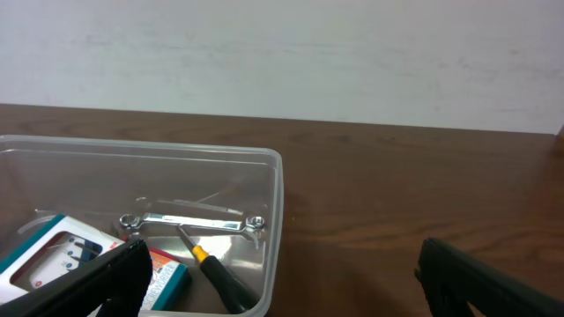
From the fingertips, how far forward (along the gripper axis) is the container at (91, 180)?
Still 8.3in.

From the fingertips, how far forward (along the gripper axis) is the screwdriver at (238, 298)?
Still 3.9in.

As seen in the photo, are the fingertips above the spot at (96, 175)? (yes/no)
No.

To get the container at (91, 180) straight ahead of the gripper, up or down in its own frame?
Move the gripper down.

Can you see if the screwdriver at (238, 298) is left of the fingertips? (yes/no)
Yes.

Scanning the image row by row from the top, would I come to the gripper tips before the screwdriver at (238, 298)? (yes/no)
Yes.

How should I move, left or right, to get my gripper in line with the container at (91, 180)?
left

